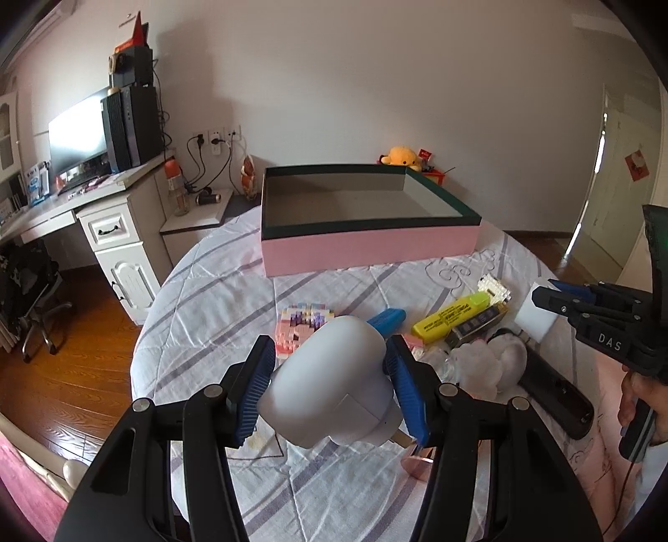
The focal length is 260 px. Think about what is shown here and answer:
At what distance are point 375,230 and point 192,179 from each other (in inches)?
49.44

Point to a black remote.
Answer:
(555, 396)

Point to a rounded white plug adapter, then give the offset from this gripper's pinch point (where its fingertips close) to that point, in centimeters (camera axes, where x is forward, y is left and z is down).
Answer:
[334, 375], offset (-4.7, -0.3, 0.0)

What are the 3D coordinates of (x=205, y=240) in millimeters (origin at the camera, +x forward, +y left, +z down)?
(338, 175, -49)

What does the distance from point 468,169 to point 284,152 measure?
3.858 feet

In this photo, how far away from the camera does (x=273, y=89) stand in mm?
988

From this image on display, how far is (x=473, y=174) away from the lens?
4.740 feet

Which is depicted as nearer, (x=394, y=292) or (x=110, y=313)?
(x=394, y=292)

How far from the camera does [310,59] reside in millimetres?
918

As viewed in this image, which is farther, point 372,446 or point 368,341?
point 372,446

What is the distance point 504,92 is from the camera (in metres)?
1.08

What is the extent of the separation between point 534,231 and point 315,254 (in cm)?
260.8

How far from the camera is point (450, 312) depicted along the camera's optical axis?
223 millimetres

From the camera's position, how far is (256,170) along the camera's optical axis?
48.43 inches

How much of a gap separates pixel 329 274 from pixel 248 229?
5.95 inches

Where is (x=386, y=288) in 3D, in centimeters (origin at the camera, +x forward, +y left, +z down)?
(26.8, -6.3, 1.5)

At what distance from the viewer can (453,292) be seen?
26.1 centimetres

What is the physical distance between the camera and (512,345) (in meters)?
0.15

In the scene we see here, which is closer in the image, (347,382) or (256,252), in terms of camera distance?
(347,382)
